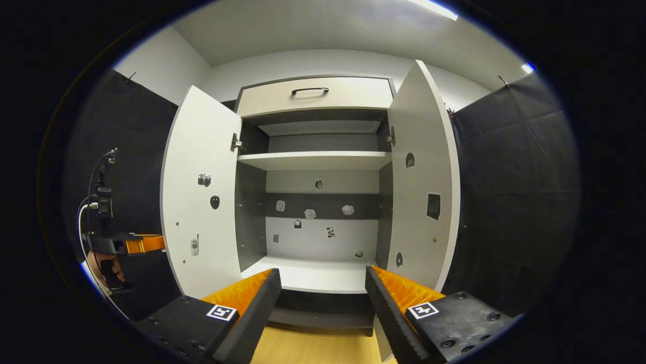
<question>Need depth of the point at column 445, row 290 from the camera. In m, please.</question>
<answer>Close to 0.700 meters.</answer>
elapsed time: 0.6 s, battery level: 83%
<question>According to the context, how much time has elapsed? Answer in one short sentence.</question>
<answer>The elapsed time is 0.6 s.</answer>
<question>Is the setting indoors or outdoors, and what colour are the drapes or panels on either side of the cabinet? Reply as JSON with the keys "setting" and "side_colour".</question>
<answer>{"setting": "indoors", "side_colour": "black"}</answer>
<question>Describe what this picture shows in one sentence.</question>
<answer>A fisheye view shows a white and dark grey cabinet with its two doors wide open, a drawer at the top, and a black gripper with orange parts in the foreground.</answer>
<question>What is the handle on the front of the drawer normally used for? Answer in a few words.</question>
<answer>Pulling the drawer open</answer>
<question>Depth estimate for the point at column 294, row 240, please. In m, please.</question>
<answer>The camera is 0.724 meters from the point at column 294, row 240.</answer>
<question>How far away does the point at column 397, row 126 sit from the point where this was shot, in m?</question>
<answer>Close to 0.380 meters.</answer>
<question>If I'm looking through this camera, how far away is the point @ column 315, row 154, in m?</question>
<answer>Depth: 0.467 meters.</answer>
